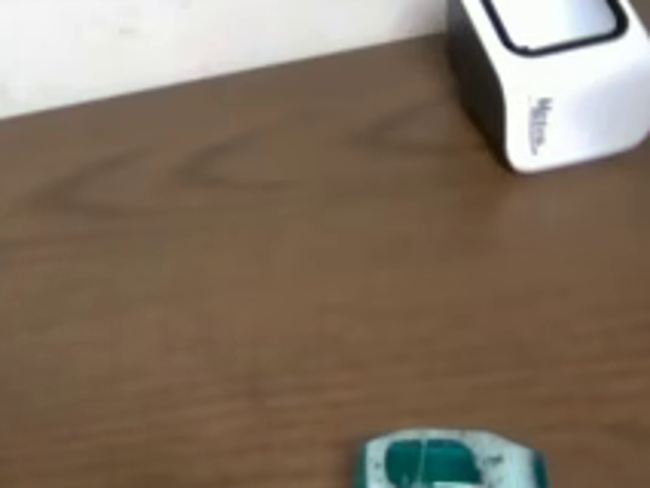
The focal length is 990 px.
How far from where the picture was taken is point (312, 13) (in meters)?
0.67

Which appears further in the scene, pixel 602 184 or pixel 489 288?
pixel 602 184

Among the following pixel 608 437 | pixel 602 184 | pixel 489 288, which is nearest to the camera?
pixel 608 437

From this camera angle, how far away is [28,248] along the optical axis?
1.822 feet

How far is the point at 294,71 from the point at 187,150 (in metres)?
0.10

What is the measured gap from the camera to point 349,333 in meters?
0.50

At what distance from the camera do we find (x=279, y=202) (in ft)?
1.88

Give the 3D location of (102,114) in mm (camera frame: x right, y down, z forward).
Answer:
(-149, -86, 649)

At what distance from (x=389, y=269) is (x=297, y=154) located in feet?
0.37

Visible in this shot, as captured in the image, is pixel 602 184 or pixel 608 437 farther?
pixel 602 184

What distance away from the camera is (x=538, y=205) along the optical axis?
564 millimetres

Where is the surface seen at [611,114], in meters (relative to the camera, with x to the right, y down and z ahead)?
(0.151, -0.069, 0.567)

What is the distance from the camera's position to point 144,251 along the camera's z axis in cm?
54.9

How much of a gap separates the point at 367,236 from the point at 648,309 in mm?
144

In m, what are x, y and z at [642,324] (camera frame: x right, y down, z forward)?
(0.148, 0.039, 0.496)

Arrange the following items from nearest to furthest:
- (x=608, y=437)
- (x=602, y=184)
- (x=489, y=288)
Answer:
(x=608, y=437)
(x=489, y=288)
(x=602, y=184)

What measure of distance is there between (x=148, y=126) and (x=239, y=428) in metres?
0.25

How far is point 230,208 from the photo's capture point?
1.880ft

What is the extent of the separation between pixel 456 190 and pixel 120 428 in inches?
9.29

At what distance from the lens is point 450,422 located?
455 mm

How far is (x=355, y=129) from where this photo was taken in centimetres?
62.2

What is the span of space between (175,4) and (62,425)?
0.30 m
